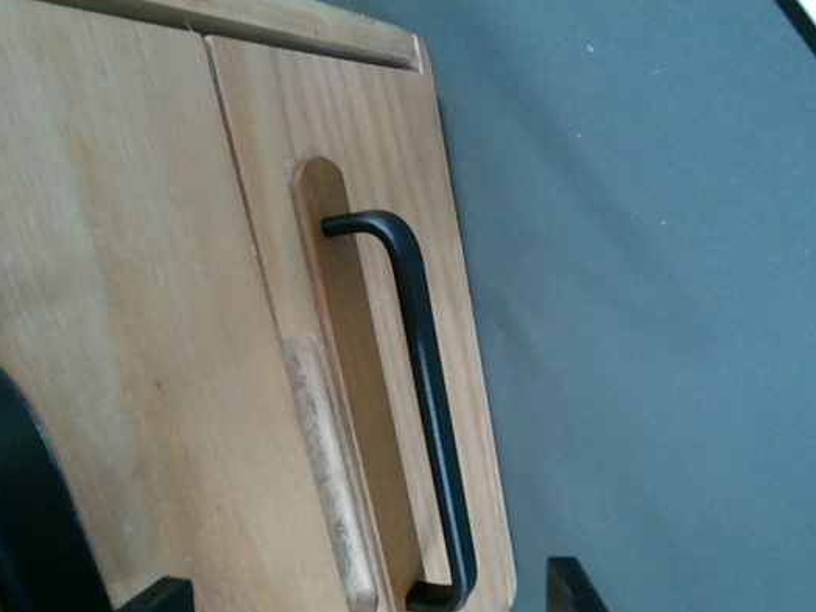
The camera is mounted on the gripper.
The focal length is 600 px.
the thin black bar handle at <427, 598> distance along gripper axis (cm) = 9.5
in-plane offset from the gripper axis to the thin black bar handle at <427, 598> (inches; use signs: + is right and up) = [+0.8, -2.4]
